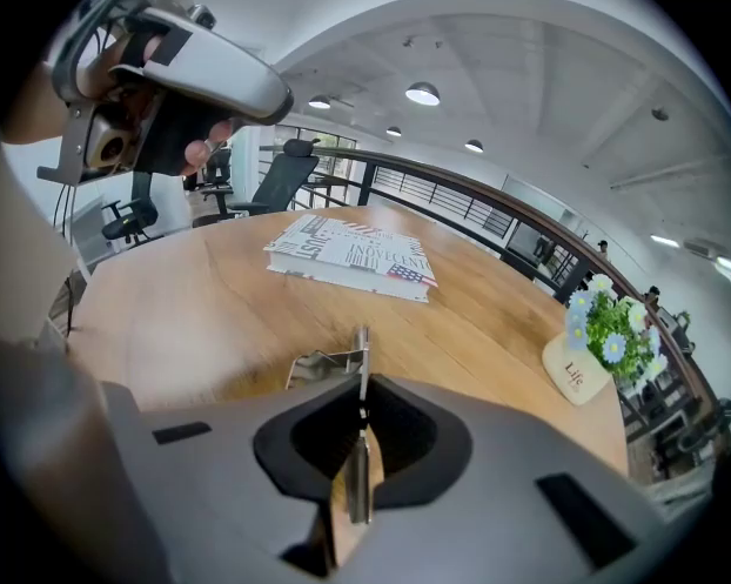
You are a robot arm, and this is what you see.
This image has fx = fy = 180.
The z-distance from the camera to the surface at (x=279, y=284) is 225 millimetres.
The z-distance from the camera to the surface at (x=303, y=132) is 4501 millimetres.
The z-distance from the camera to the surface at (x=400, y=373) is 170 millimetres.
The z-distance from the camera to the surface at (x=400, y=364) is 178 millimetres.
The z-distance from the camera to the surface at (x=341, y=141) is 5050 millimetres.
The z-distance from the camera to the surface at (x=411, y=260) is 286 millimetres.
